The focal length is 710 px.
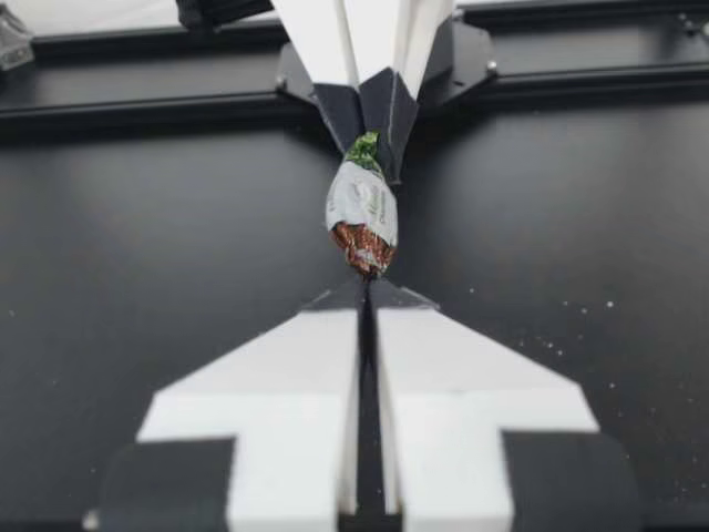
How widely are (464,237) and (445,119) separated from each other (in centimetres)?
16.4

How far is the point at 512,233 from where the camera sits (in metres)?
0.492

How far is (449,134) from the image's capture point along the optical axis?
1.955 ft

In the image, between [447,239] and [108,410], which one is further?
[447,239]

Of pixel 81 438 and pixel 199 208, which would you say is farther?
pixel 199 208

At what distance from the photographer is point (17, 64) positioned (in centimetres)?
77.6

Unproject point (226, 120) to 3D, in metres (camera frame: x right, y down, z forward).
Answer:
(-0.137, -0.130, 0.645)

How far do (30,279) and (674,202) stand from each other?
1.503ft

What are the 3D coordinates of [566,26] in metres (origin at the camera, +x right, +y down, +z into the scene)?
(0.199, -0.248, 0.739)

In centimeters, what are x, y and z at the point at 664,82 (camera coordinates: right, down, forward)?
(25.5, -15.9, 62.5)

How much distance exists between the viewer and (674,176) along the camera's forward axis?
1.726 ft

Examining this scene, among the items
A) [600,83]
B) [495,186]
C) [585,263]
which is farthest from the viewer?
[600,83]

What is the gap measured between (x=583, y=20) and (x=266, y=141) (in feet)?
1.224

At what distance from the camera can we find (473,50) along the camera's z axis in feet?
2.159

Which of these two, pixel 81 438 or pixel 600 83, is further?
pixel 600 83

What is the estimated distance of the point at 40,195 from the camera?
57.6 centimetres

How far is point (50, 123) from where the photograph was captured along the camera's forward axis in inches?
25.77

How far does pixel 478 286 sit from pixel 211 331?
0.562ft

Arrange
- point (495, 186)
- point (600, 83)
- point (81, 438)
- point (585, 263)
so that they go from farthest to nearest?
point (600, 83) → point (495, 186) → point (585, 263) → point (81, 438)

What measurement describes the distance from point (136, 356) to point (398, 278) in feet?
0.559

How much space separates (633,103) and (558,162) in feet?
0.378

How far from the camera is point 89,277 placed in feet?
1.614

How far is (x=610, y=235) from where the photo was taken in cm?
48.1
